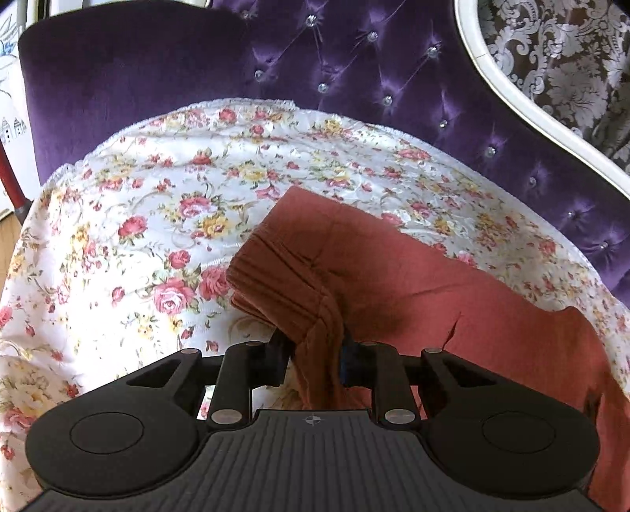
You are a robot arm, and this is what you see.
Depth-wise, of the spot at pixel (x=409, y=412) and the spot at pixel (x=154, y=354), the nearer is the spot at pixel (x=409, y=412).
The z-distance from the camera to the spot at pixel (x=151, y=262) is 189 millimeters.
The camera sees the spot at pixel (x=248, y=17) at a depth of 331 millimeters.
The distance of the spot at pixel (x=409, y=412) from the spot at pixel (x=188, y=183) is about 250 millimeters.
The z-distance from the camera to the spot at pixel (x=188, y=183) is 241 millimeters.
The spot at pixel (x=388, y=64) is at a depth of 387 millimeters.
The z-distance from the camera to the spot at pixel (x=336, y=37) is 369 millimeters.
